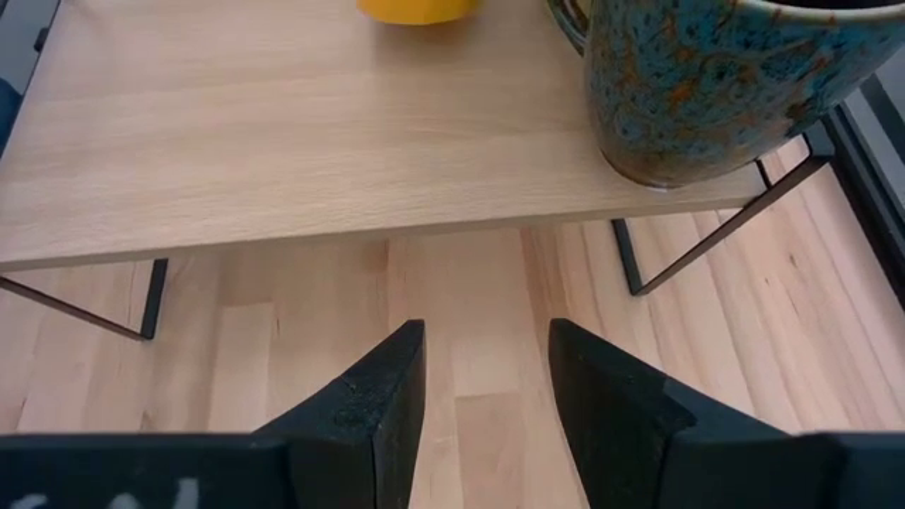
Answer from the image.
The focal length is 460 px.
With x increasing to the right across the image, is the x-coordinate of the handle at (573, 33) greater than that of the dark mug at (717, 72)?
no
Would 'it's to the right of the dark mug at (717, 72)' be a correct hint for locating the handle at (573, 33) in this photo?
no
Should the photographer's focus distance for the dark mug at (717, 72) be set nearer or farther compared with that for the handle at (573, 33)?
nearer
